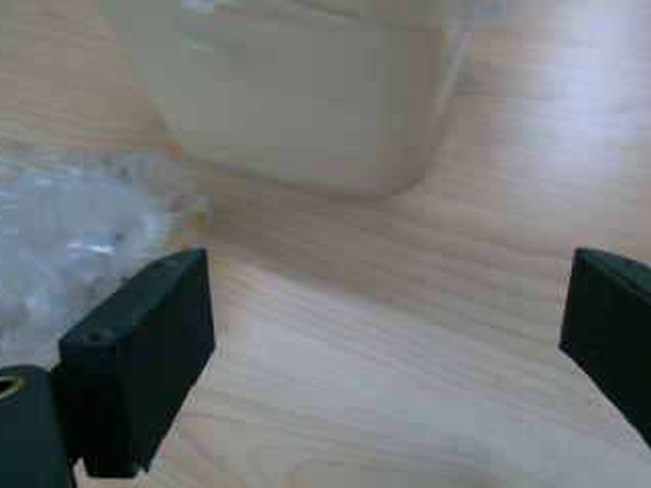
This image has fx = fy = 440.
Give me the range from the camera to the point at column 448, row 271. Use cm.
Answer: ~18.1 centimetres.
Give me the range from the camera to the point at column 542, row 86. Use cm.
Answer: ~24.4 centimetres.
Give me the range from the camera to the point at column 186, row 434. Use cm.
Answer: ~15.6 centimetres.
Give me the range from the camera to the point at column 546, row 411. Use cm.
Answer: ~14.4 centimetres.
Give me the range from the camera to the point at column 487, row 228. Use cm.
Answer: ~19.1 centimetres.
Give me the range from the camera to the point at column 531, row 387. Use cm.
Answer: ~14.9 centimetres.
